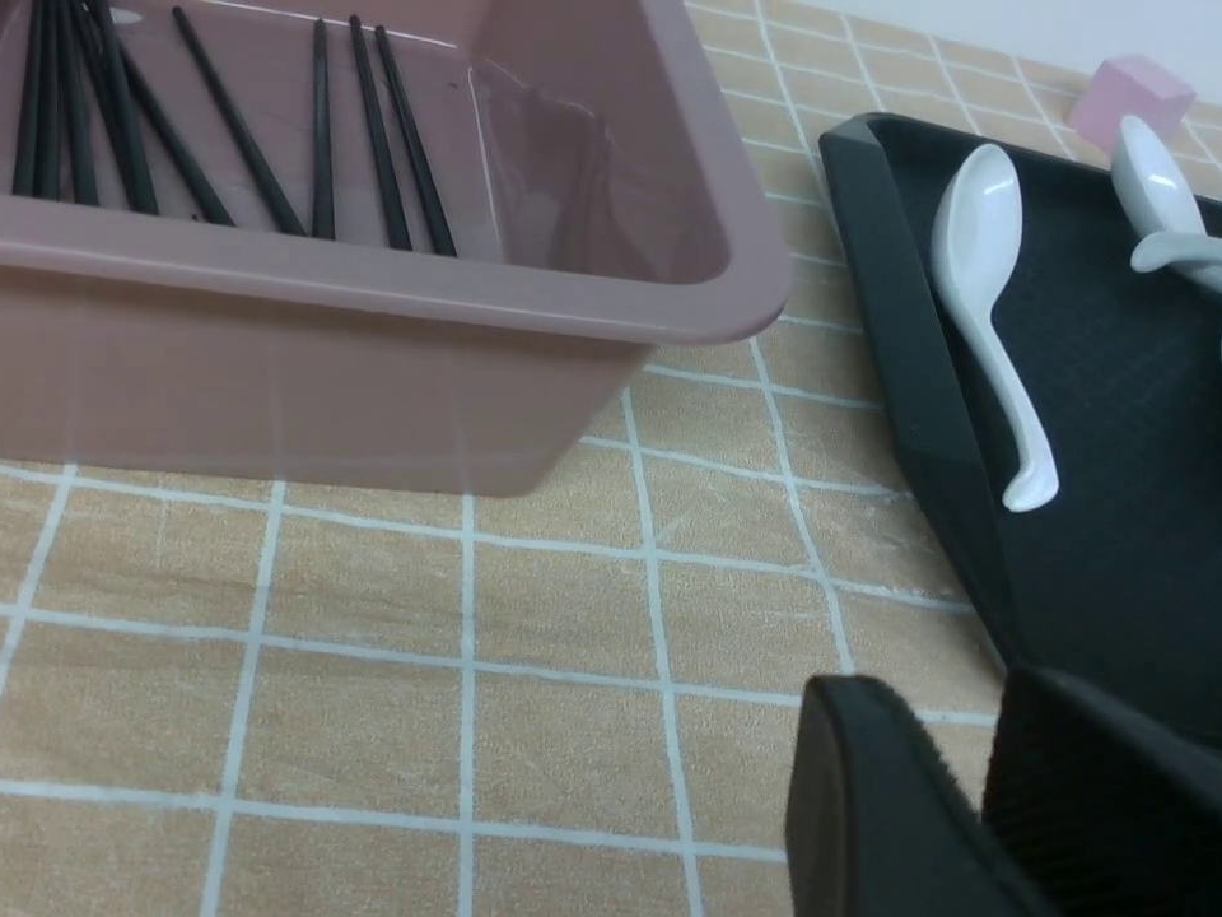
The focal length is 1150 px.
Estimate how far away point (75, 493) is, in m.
0.268
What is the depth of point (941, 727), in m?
0.280
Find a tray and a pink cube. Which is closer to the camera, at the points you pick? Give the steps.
Tray: at (1134, 583), depth ≈ 33.1 cm
Pink cube: at (1134, 87), depth ≈ 53.3 cm
Comparison: 33.1 < 53.3
Closer: tray
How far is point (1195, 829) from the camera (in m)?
0.090
